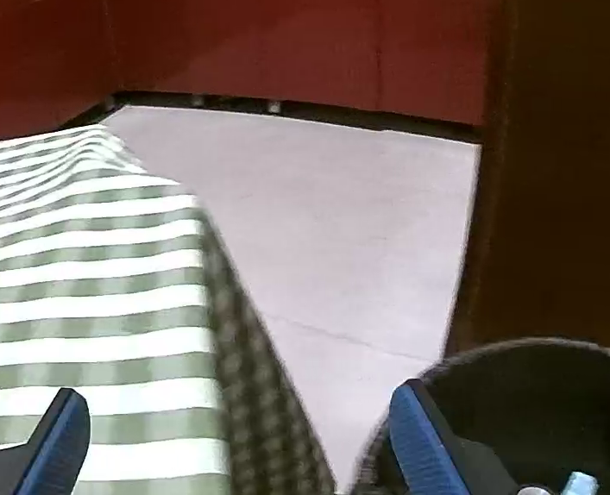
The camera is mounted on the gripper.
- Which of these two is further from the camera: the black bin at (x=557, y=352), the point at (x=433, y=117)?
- the point at (x=433, y=117)
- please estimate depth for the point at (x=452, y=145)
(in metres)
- 1.625 metres
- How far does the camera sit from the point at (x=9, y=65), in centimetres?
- 140.4 centimetres
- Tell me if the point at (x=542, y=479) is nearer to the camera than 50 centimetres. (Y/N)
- Y
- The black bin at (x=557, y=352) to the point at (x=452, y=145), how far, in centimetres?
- 143.9 centimetres
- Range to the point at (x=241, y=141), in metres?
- 1.684 metres
